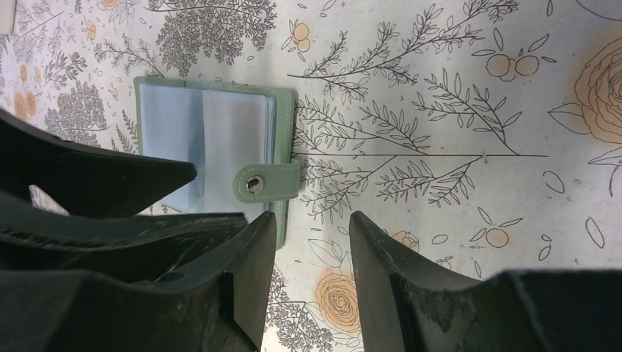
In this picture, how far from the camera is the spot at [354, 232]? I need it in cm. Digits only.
13.2

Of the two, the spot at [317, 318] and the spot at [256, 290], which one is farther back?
spot at [317, 318]

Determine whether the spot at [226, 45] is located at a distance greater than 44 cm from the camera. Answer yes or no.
No.

